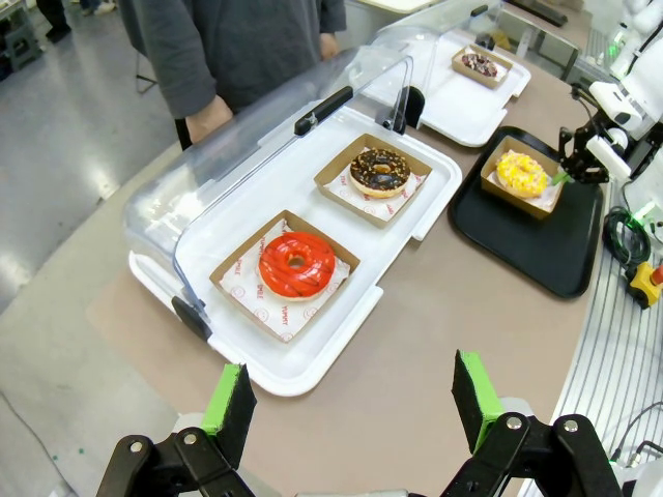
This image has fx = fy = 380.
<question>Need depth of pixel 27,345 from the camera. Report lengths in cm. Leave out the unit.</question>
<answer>116.4</answer>
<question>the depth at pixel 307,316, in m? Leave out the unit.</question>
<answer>0.453</answer>
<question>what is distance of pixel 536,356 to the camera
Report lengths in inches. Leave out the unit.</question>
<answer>17.7</answer>
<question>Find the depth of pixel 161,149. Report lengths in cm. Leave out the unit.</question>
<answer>181.7</answer>
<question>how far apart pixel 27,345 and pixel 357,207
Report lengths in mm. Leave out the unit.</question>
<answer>1521</answer>
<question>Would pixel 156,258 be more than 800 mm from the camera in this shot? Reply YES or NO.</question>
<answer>NO</answer>
